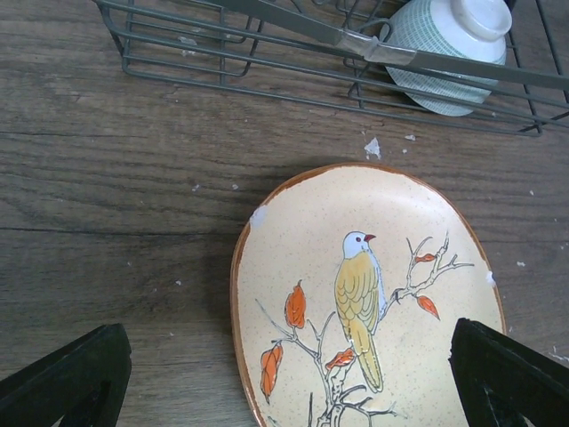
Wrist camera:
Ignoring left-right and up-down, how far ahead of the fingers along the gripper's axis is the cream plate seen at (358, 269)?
Estimated 129 mm.
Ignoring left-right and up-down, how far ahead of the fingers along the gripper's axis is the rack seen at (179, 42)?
Estimated 203 mm.
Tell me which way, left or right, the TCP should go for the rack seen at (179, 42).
Looks like left.
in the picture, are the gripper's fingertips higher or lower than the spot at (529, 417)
In the picture, the gripper's fingertips appear higher than the spot at (529, 417).
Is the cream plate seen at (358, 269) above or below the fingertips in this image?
In the image, the cream plate seen at (358, 269) is above the fingertips.
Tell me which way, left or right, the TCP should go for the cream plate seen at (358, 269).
Right, I think.
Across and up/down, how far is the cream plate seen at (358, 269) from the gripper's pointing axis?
Go 47 mm to the right and 61 mm down.
